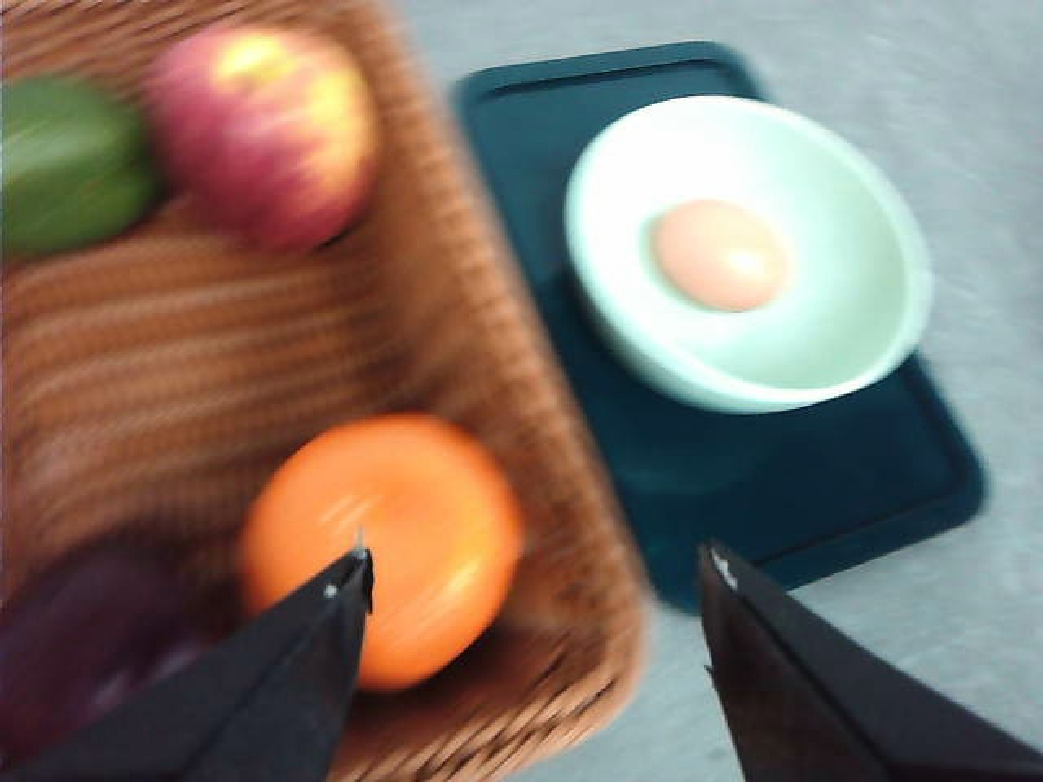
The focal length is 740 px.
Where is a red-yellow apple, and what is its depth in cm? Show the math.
Position in the image: (263, 109)
Edges: (157, 137), (377, 137)
Span in pixels = 377 − 157 = 220 px
Physical span ≈ 7.4 cm
Distance = focal length × physical span ÷ span in pixels = 740 × 7.4 ÷ 220 = 24.9 cm
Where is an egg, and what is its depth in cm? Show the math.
Position in the image: (722, 256)
Edges: (674, 207), (768, 301)
Span in pixels = √((768 − 674)² + (301 − 207)²) = 133 px
Physical span ≈ 6.0 cm
Distance = focal length × physical span ÷ span in pixels = 740 × 6.0 ÷ 133 = 33.4 cm
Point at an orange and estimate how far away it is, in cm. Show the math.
Position in the image: (408, 476)
Edges: (282, 466), (495, 617)
Span in pixels = √((495 − 282)² + (617 − 466)²) = 261 px
Physical span ≈ 7.5 cm
Distance = focal length × physical span ÷ span in pixels = 740 × 7.5 ÷ 261 = 21.3 cm
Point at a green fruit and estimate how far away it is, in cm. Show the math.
Position in the image: (82, 171)
Edges: (80, 82), (80, 245)
Span in pixels = 245 − 82 = 163 px
Physical span ≈ 5.5 cm
Distance = focal length × physical span ÷ span in pixels = 740 × 5.5 ÷ 163 = 25.0 cm
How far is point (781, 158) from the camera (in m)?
0.327
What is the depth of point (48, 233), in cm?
25.5
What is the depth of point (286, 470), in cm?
21.5
